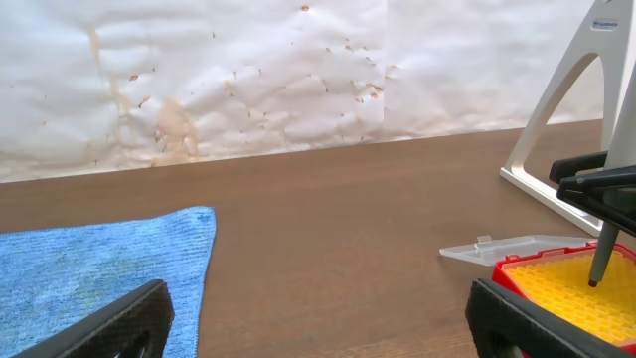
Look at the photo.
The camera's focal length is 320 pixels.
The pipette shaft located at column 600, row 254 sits 26.2 cm from the gripper's fingertips.
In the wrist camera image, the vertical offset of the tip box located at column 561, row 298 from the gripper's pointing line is 10.9 cm down.
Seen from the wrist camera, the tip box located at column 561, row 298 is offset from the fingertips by 17.8 cm right.
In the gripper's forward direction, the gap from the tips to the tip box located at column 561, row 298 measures 11.3 cm.
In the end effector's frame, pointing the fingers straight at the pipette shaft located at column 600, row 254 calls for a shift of 20.9 cm right and 8.2 cm down.
